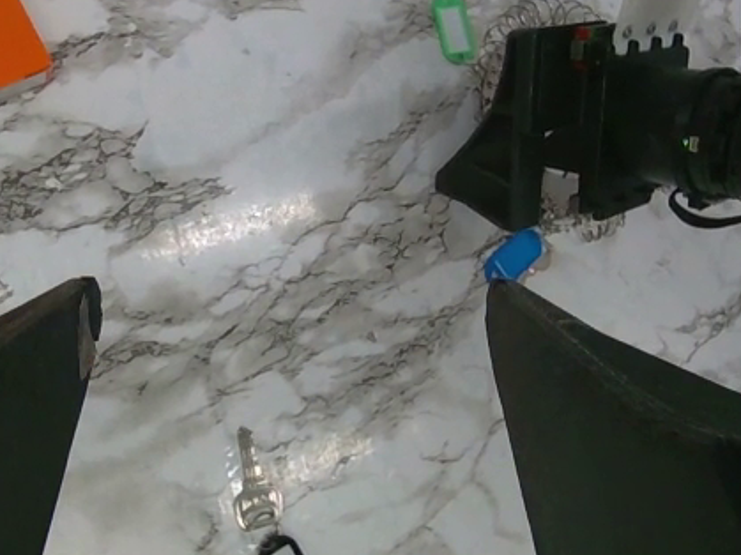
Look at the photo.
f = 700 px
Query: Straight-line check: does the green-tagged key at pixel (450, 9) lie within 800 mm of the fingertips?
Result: yes
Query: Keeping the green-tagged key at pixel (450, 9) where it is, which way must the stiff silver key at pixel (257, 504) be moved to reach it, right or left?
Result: right
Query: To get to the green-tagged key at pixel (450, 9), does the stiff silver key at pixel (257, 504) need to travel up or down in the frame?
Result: up
